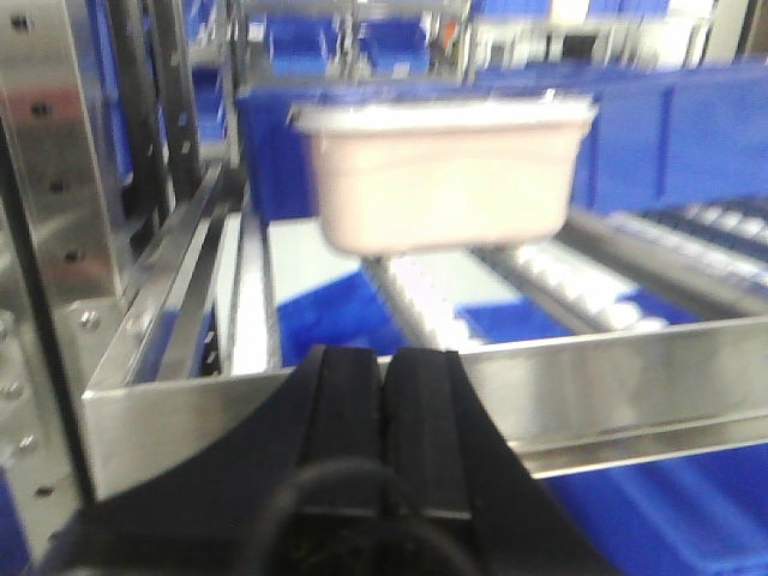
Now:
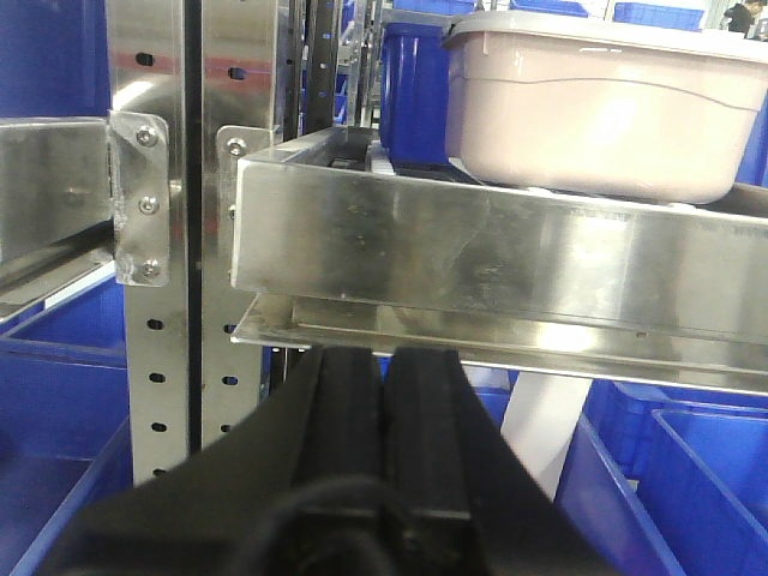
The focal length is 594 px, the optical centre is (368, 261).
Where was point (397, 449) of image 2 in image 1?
on the gripper
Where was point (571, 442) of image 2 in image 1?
hidden
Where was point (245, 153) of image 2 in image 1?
[101, 325]
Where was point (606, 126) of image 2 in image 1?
[448, 194]
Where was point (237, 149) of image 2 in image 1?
[88, 323]
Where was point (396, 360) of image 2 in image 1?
on the gripper
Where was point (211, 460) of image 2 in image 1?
on the gripper
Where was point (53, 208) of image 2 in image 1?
out of view
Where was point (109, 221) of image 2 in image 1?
out of view
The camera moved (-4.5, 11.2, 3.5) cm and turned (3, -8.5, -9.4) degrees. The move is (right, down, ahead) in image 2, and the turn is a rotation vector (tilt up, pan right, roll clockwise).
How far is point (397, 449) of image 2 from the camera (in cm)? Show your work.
Match in image 1: it moves with the camera, so can't triangulate
Depth ≈ 7.9 cm
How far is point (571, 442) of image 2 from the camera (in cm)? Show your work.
Match in image 1: hidden, so can't triangulate
Depth ≈ 70.1 cm
